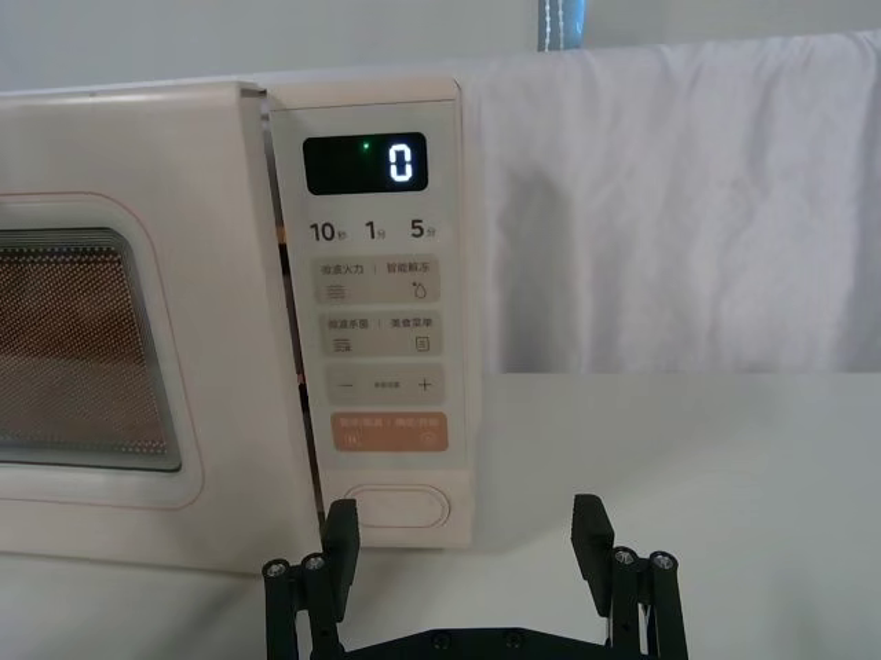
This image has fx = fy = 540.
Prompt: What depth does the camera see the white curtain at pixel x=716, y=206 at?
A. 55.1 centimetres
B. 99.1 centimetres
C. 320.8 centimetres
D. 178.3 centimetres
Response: A. 55.1 centimetres

